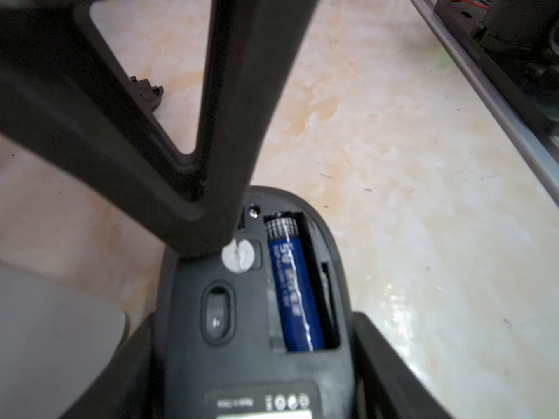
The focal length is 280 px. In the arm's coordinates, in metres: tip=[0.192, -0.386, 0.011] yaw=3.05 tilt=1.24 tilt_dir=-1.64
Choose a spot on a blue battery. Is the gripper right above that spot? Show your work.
Blue battery: at (291, 293)
Going straight down, the gripper lands at: (254, 330)
Gap right in the picture: about 0.012 m
Gap up in the picture: about 0.003 m
Picture right, in the arm's axes = (cos(yaw), sin(yaw)) = (cos(3.05), sin(3.05)) = (-0.996, 0.091)
Picture up, in the arm's axes = (-sin(yaw), cos(yaw)) = (-0.091, -0.996)
Move = gap right * picture right + gap up * picture up = 0.012 * (-0.996, 0.091) + 0.003 * (-0.091, -0.996) = (-0.012, -0.002) m
Target = tip + move = (0.192, -0.386) + (-0.012, -0.002) = (0.180, -0.388) m
Length of the move = sqrt((-0.012)^2 + (-0.002)^2) = 0.012 m
Lined up (within 0.02 m)? 0.012 < 0.02, so yes
